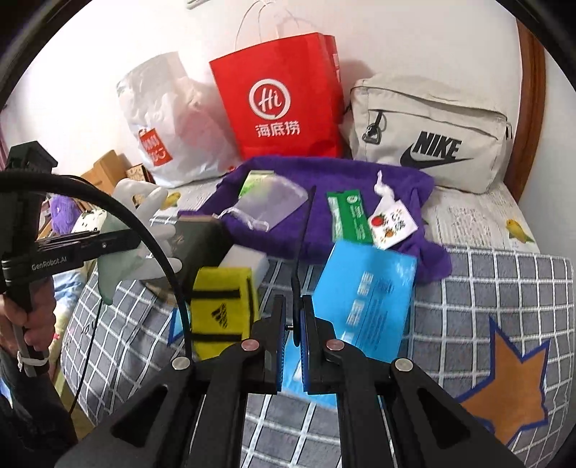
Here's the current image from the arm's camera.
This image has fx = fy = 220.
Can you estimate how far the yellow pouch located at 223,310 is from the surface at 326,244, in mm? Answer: Around 134mm
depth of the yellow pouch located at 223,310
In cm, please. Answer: Around 21.9cm
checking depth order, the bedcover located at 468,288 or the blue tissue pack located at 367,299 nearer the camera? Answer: The blue tissue pack
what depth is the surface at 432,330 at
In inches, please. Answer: Around 7.4in
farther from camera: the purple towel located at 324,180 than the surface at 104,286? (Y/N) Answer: Y
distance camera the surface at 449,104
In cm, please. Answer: Around 25.8cm
